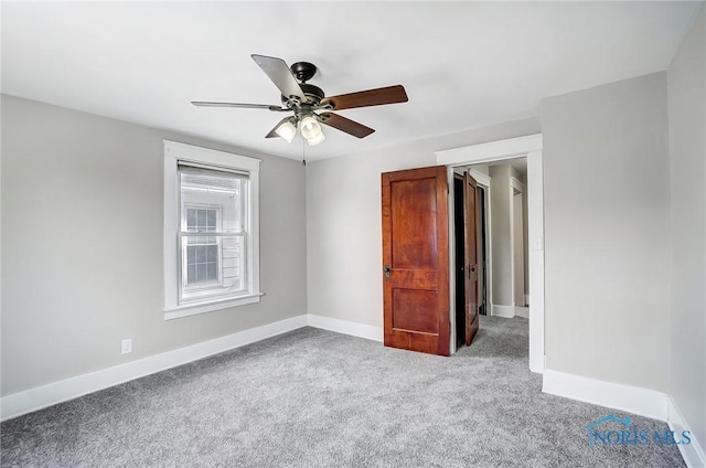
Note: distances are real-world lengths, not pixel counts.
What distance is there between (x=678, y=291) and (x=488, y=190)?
3.41m

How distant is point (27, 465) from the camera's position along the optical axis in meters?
1.89

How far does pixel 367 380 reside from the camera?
293 centimetres

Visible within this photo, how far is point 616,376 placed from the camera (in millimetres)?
2393

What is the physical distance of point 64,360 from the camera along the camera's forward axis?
267 centimetres

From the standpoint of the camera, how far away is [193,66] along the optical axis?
212cm

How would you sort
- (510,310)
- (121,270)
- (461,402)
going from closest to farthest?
(461,402)
(121,270)
(510,310)

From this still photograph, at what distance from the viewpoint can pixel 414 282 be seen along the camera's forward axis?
3662 mm

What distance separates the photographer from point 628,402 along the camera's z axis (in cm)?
234

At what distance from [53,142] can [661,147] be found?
15.0 ft

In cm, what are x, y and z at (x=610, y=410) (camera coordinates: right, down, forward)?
(188, 129, 237)

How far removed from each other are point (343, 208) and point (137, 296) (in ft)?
8.30

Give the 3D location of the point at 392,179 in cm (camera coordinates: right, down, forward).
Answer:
(46, -64, 378)

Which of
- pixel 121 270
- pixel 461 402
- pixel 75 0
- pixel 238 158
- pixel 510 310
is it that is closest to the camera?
pixel 75 0

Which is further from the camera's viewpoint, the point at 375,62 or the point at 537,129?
the point at 537,129

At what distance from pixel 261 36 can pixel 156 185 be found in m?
2.14

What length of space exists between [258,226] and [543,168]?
10.4 ft

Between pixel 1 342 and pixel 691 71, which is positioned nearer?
pixel 691 71

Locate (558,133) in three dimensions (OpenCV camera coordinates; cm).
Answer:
(165, -81, 261)

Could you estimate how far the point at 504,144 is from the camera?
10.4ft

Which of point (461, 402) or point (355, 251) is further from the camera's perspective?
point (355, 251)

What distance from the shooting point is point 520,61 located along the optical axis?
2.10m

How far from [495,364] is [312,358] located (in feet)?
6.14
